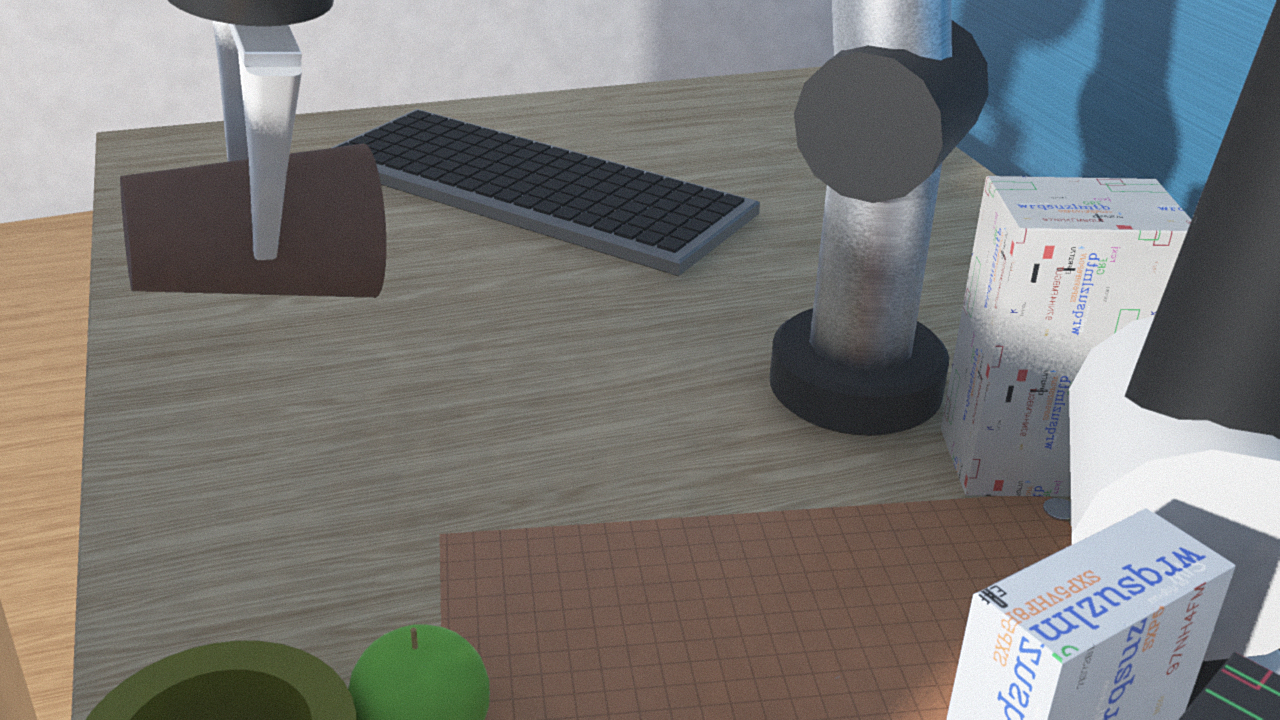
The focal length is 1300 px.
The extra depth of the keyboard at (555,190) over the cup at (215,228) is 479 mm.
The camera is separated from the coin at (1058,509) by 733 mm.
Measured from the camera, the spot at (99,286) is 928 mm away.
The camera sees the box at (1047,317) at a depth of 683 mm.
